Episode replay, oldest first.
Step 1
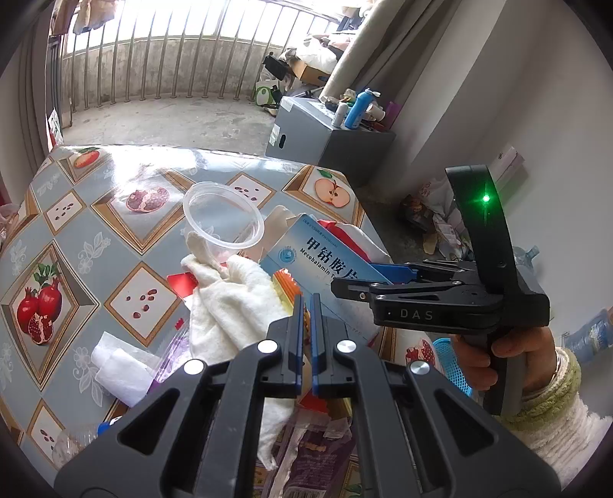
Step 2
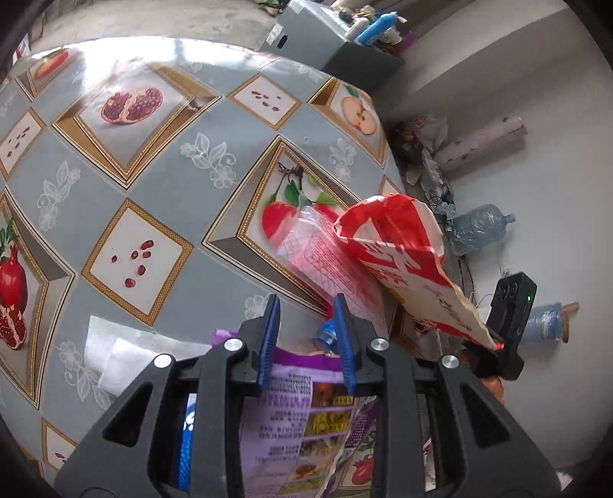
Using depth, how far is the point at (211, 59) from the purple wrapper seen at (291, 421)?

roughly 34.1 centimeters

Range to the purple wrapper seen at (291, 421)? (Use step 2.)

roughly 9.1 centimeters

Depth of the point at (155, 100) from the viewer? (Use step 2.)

roughly 15.7 centimeters

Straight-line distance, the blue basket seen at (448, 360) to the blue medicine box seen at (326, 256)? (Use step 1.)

roughly 74.8 centimeters

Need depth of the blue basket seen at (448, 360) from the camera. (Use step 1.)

roughly 64.5 centimeters

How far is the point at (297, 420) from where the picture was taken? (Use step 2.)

roughly 9.3 centimeters

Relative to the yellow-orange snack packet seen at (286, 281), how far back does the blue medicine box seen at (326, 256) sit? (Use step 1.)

roughly 8.0 centimeters

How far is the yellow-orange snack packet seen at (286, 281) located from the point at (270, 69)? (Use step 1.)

roughly 179.7 centimeters

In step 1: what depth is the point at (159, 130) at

roughly 116.3 centimeters

